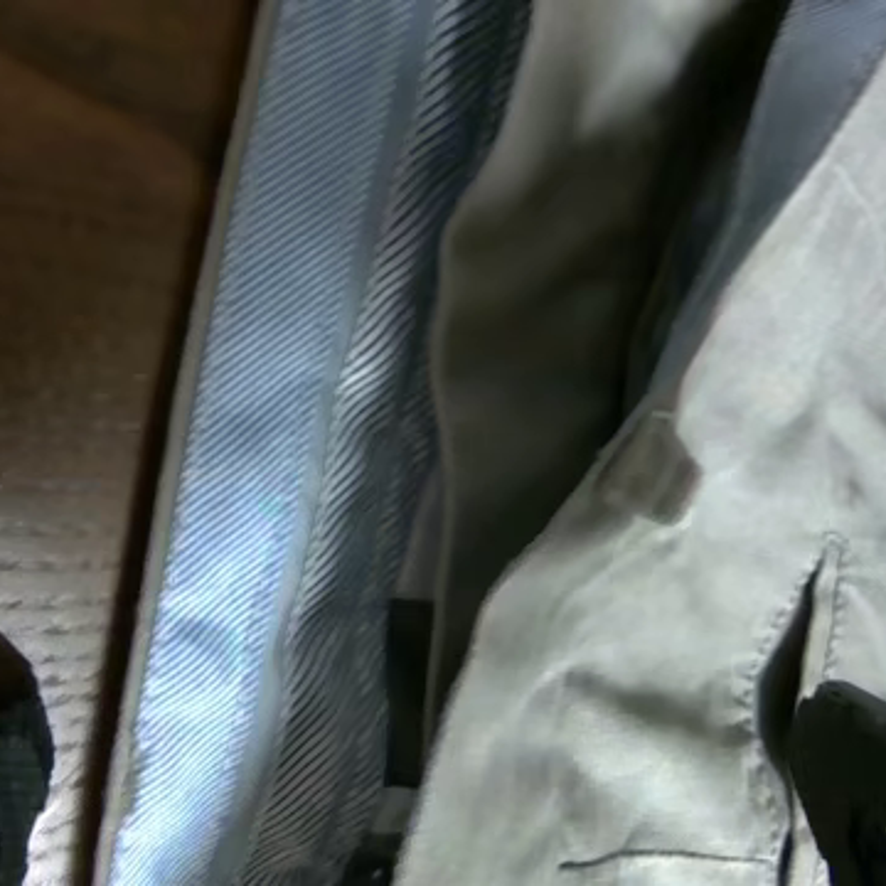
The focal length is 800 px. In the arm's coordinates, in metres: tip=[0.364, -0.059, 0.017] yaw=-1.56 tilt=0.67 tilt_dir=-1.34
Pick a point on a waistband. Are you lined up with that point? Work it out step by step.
Waistband: pixel (281, 495)
Where the gripper would land, going straight down: (415, 728)
Gap right in the image: about -0.004 m
Gap up in the image: about 0.023 m
Image right, in the arm's axes = (cos(yaw), sin(yaw)) = (cos(-1.56), sin(-1.56)) = (0.011, -1.000)
Image up, in the arm's axes = (-sin(yaw), cos(yaw)) = (1.000, 0.011)
Move = gap right * image right + gap up * image up = -0.004 * (0.011, -1.000) + 0.023 * (1.000, 0.011) = (0.023, 0.004) m
Goal = tip + move = (0.364, -0.059) + (0.023, 0.004) = (0.387, -0.055) m
Length of the move = sqrt(0.023^2 + 0.004^2) = 0.023 m
Lined up (within 0.02 m)? 0.023 >= 0.02, so no
